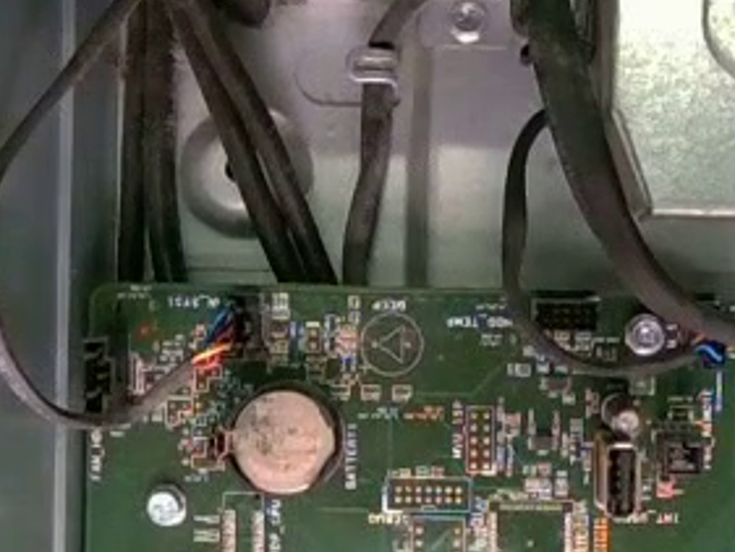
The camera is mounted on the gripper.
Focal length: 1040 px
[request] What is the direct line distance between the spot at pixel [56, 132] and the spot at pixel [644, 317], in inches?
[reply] 4.6 in or so.
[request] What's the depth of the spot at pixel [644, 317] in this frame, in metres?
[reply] About 0.199 m from the camera.
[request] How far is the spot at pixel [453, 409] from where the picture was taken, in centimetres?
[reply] 20.5 cm, roughly.
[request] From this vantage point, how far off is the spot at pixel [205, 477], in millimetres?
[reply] About 211 mm.
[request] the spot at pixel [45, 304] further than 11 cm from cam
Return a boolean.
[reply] True
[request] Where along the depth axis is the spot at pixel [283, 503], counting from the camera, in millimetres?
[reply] It's 209 mm away.
